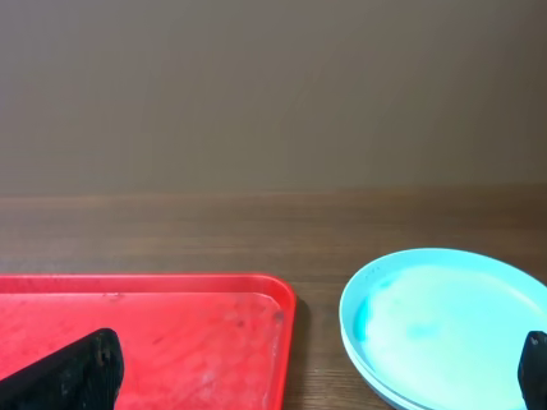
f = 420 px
Work out how far the surface at (371, 397) is from the camera's viewpoint.
It's 29.4 centimetres away.
For this image, determine the depth of the surface at (56, 75).
About 60.7 centimetres.
From where this photo was taken, how far away is the surface at (332, 254)?
46.5 centimetres or so.
Along the viewing direction, how far away is the surface at (385, 150)?
About 58.5 centimetres.
Answer this for the image: the surface at (529, 314) closer to the camera than the surface at (95, 14)? Yes or no?
Yes
